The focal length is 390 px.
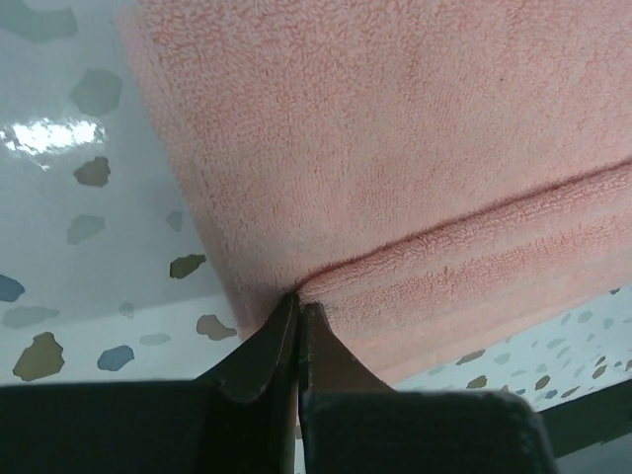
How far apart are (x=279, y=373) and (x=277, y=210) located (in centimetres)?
7.1

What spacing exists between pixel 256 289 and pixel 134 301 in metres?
0.046

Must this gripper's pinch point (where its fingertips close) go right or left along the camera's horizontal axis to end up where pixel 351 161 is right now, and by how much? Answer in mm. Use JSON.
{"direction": "right", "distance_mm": 18}

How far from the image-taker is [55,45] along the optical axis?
9.5cm

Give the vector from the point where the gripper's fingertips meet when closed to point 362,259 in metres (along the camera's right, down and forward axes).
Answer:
(0.025, -0.016, 0.015)

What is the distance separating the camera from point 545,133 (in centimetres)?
15.6

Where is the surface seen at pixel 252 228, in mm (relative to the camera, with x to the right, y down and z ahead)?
(-25, -4, 140)

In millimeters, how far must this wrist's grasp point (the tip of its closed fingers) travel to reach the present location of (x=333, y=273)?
21

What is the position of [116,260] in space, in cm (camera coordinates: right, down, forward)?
(-7.2, 0.7, 13.3)

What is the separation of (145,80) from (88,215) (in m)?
0.047

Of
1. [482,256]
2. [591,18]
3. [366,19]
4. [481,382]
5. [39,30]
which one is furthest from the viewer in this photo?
[481,382]

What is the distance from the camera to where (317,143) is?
13.0cm

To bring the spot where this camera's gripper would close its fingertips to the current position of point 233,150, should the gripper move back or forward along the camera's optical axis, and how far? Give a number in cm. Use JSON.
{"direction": "back", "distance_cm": 2.5}

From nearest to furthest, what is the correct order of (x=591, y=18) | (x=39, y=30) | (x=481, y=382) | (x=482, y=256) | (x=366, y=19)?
(x=39, y=30) → (x=366, y=19) → (x=591, y=18) → (x=482, y=256) → (x=481, y=382)

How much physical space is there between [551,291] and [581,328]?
0.089 metres

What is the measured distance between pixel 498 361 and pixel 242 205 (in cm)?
22.0

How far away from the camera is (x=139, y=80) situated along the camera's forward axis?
4.14 inches

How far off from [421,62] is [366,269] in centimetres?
8.1

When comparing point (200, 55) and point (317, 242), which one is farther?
point (317, 242)

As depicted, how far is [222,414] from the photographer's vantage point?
0.134ft

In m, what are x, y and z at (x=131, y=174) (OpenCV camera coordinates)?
(-0.059, -0.020, 0.118)

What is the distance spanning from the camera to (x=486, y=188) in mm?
163

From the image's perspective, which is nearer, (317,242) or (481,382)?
(317,242)

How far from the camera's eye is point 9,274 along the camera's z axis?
0.123m

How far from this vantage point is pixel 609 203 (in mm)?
189

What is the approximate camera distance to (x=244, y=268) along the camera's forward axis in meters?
0.148

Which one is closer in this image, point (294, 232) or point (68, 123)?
point (68, 123)
